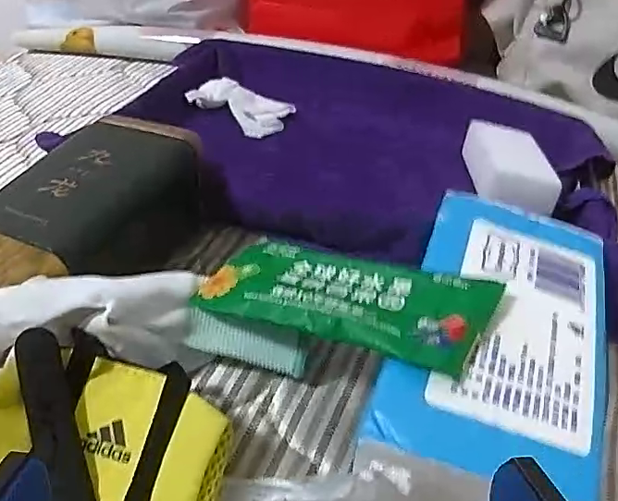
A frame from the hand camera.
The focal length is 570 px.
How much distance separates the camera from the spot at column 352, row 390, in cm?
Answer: about 26.2cm
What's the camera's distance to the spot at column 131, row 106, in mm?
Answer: about 397mm
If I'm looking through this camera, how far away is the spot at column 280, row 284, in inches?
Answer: about 9.7in
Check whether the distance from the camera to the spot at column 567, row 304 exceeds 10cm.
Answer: yes
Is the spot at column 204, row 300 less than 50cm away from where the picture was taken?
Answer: yes
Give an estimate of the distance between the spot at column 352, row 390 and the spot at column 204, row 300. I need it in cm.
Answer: about 8.0cm
